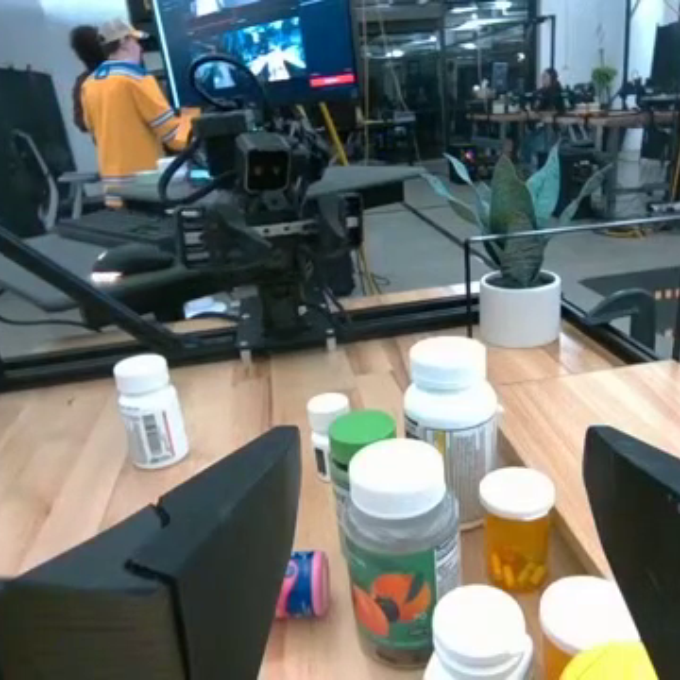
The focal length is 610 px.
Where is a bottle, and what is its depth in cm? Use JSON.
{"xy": [152, 412], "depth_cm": 52.5}
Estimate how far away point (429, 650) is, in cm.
32.8
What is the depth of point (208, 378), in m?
0.721
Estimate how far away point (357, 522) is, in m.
0.313
